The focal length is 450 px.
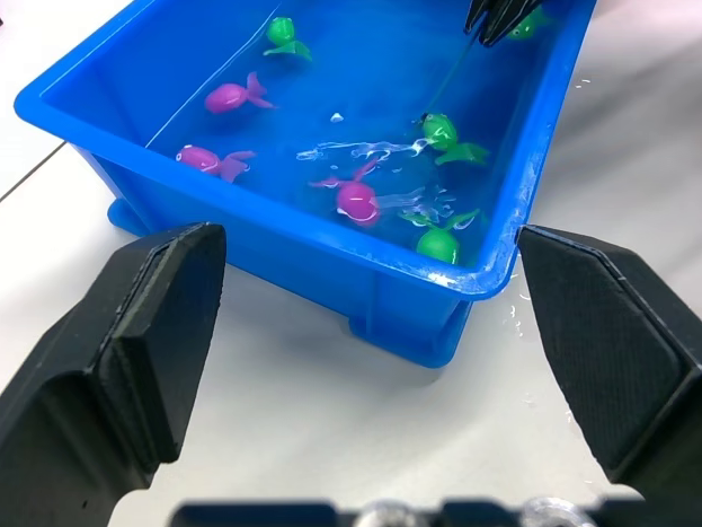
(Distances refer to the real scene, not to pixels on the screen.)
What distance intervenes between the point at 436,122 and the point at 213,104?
0.411 feet

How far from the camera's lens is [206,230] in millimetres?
85

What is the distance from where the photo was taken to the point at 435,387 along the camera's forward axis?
0.194 m

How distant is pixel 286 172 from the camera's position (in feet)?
0.749

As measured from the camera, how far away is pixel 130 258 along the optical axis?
0.226 ft

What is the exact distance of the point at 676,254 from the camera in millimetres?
222

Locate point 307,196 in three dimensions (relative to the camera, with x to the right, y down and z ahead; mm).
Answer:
(-23, -34, 221)

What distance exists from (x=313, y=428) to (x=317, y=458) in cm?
1.2

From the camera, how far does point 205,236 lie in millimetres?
82

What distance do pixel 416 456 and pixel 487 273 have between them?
0.093 m

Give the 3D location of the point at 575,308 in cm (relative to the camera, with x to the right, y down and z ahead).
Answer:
(3.9, 0.8, 7.7)

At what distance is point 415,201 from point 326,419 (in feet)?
0.362

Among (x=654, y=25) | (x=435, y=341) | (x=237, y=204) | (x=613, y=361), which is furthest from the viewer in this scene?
(x=654, y=25)

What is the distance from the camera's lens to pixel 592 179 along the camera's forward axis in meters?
0.245

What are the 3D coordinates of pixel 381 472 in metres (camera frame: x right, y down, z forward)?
(0.012, 0.086, 0.181)

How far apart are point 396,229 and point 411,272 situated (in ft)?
0.262

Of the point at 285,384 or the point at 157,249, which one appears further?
the point at 285,384

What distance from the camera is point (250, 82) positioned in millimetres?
258

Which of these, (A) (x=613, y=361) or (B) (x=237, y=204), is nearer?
(A) (x=613, y=361)

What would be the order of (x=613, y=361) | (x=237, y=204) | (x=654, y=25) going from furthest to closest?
(x=654, y=25) > (x=237, y=204) > (x=613, y=361)

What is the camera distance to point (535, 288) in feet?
0.299

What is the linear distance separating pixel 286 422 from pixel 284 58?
0.212 meters

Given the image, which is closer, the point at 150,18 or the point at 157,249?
the point at 157,249
